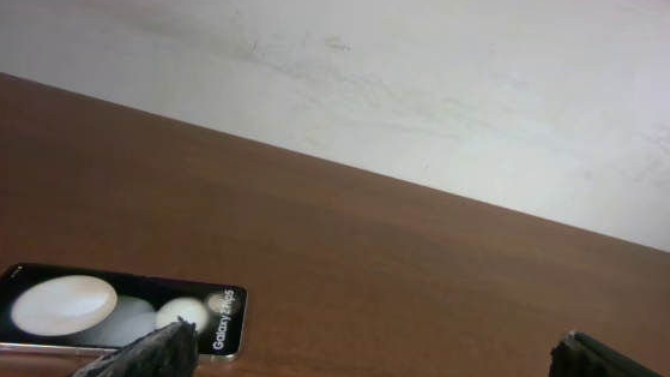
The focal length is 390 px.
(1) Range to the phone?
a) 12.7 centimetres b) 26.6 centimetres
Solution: b)
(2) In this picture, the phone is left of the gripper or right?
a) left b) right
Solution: a)
